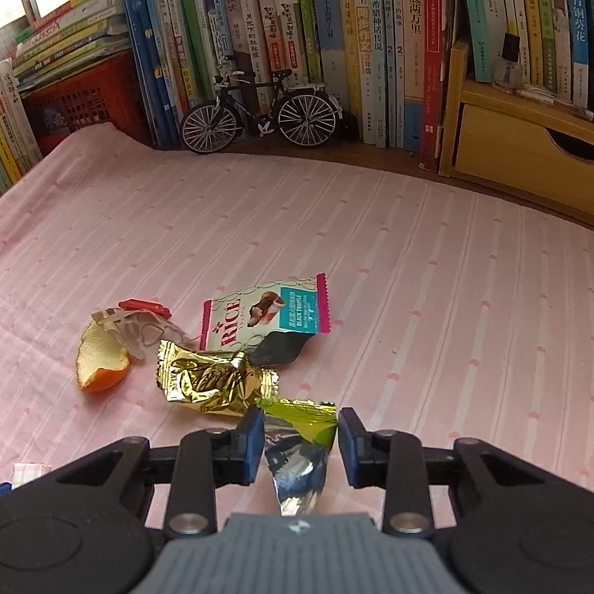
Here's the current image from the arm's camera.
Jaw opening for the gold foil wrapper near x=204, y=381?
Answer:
33 mm.
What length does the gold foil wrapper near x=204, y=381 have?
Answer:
68 mm.
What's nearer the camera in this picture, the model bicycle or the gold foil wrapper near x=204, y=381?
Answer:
The gold foil wrapper.
